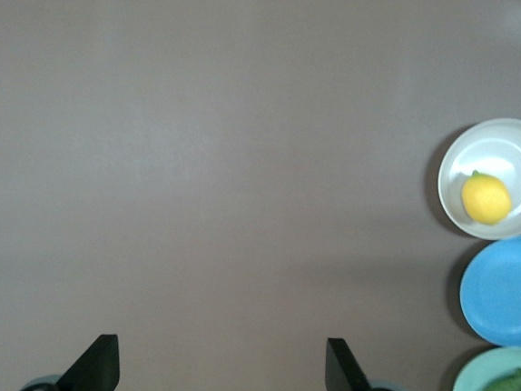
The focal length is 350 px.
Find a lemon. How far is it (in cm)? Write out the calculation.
Location: (485, 193)
Edges: (479, 222), (494, 176)
Apparent size = √((494 - 479)² + (222 - 176)²) = 48 px
Real size ≈ 7.6 cm
Distance = focal length × real size / apparent size = 350 × 7.6 / 48 = 55.4 cm
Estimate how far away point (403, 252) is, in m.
0.63
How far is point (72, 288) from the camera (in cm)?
67.2
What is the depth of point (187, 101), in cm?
61.9
